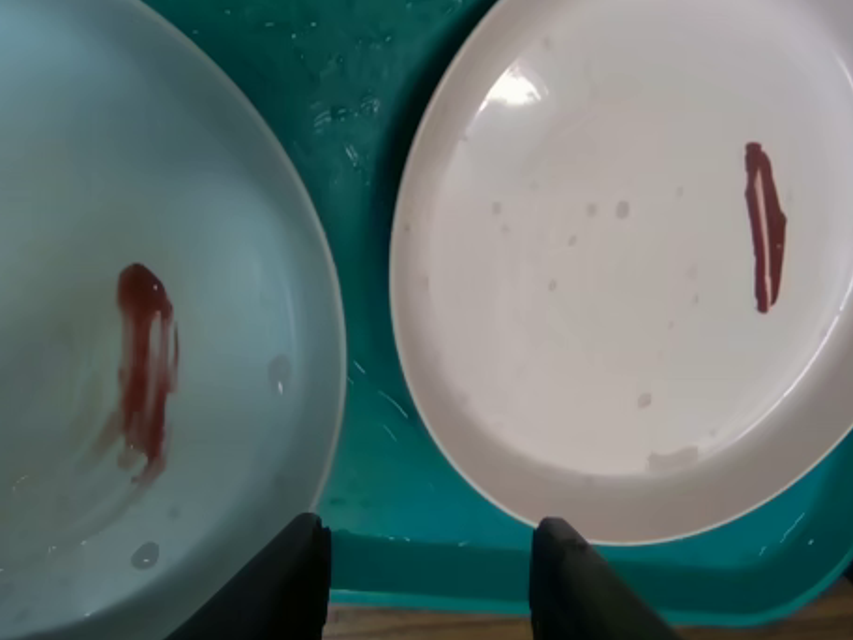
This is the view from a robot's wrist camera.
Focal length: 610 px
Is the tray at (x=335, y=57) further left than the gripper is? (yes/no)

Yes.

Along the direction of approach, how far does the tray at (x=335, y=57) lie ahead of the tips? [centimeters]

10.1cm.

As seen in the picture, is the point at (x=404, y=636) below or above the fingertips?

Below.

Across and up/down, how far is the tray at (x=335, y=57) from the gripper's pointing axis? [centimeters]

Left 2.4cm, up 6.7cm.

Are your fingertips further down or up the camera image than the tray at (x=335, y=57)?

Down.

